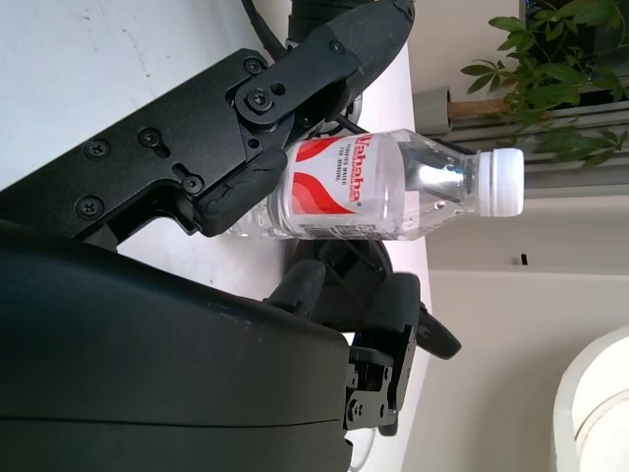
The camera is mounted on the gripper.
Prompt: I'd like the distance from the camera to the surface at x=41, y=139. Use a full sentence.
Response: The distance from the camera to the surface at x=41, y=139 is 15 centimetres.

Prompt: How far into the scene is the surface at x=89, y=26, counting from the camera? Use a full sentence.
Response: The distance from the camera to the surface at x=89, y=26 comes out to 17 centimetres.

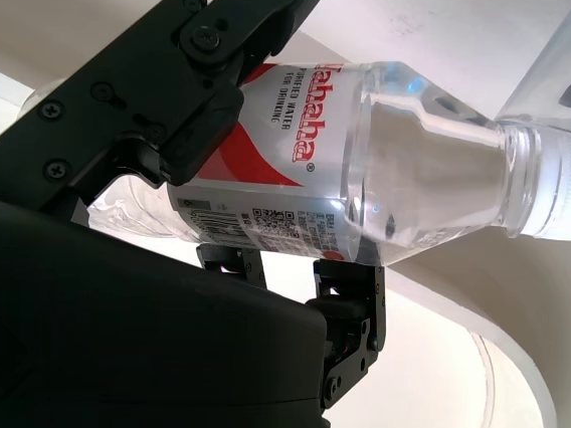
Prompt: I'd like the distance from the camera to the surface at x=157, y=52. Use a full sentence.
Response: The distance from the camera to the surface at x=157, y=52 is 8 centimetres.

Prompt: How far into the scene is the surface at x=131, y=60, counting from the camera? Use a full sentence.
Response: The distance from the camera to the surface at x=131, y=60 comes out to 8 centimetres.

